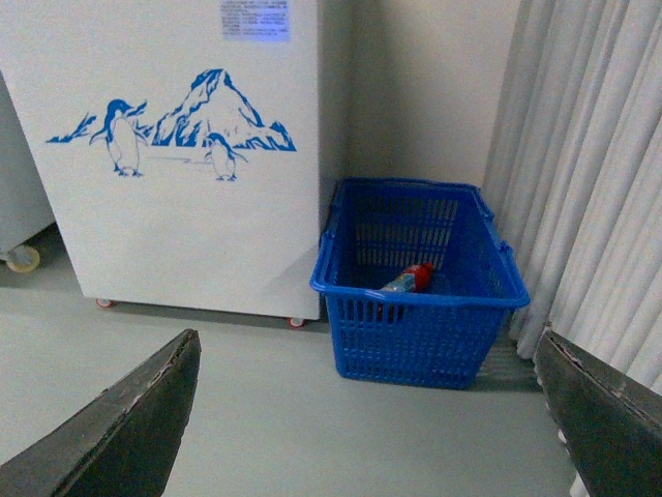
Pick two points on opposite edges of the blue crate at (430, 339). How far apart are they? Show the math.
True size: about 32.8 cm
Edges: (313, 272), (526, 293)
Size in pixels = sqrt((526 - 313)^2 + (293 - 272)^2) = 214 px
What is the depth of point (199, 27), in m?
0.605
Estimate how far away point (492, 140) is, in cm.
97.4
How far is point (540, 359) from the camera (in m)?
0.099
